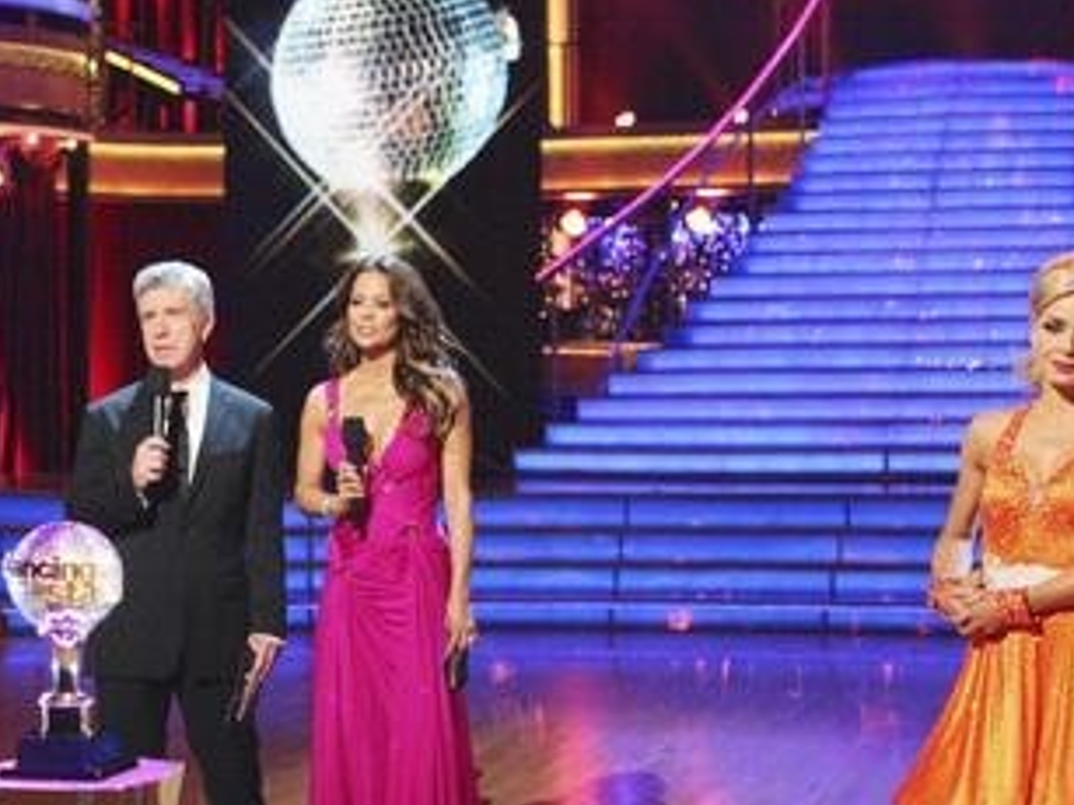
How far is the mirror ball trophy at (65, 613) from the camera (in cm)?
435.9
